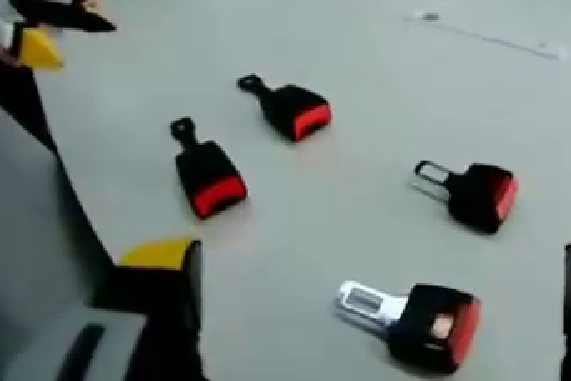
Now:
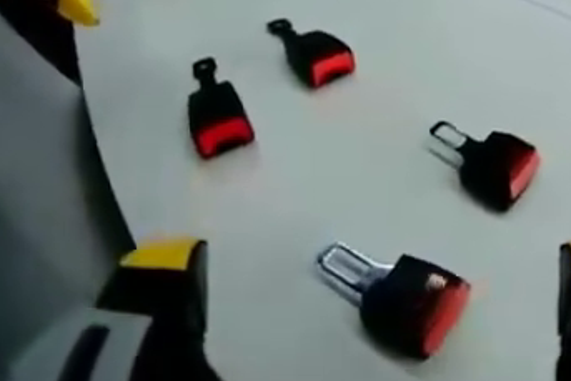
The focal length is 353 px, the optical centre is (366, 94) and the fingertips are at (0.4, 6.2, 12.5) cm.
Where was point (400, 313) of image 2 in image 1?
[422, 336]
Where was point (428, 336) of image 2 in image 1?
[453, 351]
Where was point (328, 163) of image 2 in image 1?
[324, 211]
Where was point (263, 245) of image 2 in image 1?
[278, 294]
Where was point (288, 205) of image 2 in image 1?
[294, 254]
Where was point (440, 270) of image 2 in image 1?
[452, 291]
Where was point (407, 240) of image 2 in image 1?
[411, 271]
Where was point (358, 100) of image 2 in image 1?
[339, 149]
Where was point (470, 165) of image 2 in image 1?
[456, 197]
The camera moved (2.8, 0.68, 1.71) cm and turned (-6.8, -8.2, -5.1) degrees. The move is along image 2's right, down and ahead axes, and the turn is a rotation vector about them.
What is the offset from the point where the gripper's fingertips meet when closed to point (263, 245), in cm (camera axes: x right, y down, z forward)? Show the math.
In image 1: (278, 294)
Lens distortion: too large to triangulate
Estimated depth ~ 21.3 cm
Right of the camera ~ -6.9 cm
Down from the camera ~ 10.1 cm
From the fingertips = (right, down, depth) - fingertips = (-6.9, 10.1, 21.3) - (0.4, 6.2, 12.5) = (-7.3, 3.9, 8.8) cm
Between the fingers? no
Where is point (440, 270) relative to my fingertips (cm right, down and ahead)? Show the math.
In image 1: (452, 291)
Lens distortion: significant, but it mostly cancels in the depth
With the camera's turn undone = (452, 291) rotated by (6.8, 8.2, 5.1) degrees = (485, 255)
Parallax in x = 485 - 440 = 45 px
Pixels from centre = 485 - 366 = 119 px
Depth = (focal length * move right - pixels from centre * move ahead) / parallax = (353 * 2.8 - 119 * 1.71) / 45 = (988.4 - 203.49) / 45 = 784.91 / 45 = 17.4 cm
Right of the camera ~ 4.1 cm
Down from the camera ~ 9.7 cm
From the fingertips = (right, down, depth) - fingertips = (4.1, 9.7, 17.4) - (0.4, 6.2, 12.5) = (3.7, 3.5, 4.9) cm
Between the fingers? no
